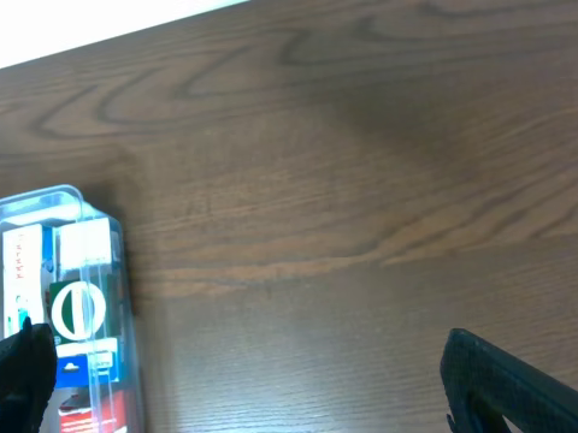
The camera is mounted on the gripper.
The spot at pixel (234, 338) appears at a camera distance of 0.40 metres.
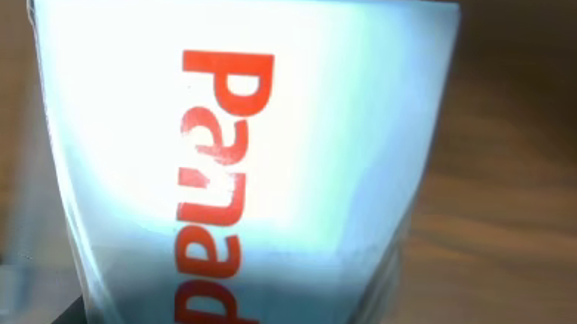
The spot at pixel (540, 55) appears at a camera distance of 0.32 metres.
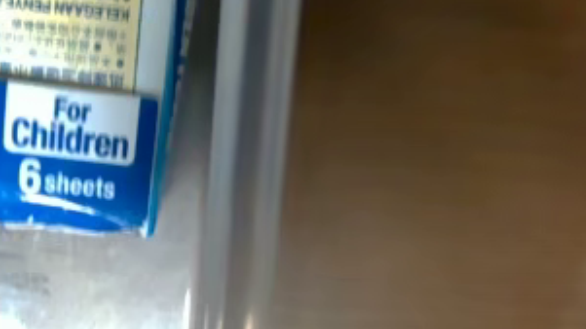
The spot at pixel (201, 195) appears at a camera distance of 0.16 metres.
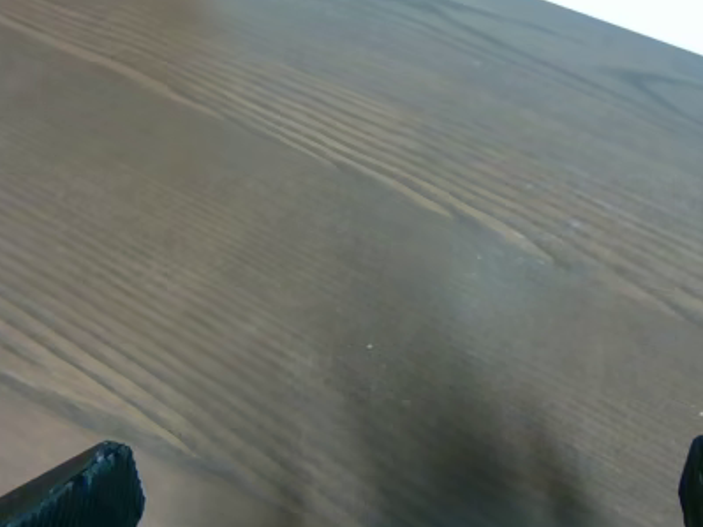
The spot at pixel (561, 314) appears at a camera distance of 0.29 metres.
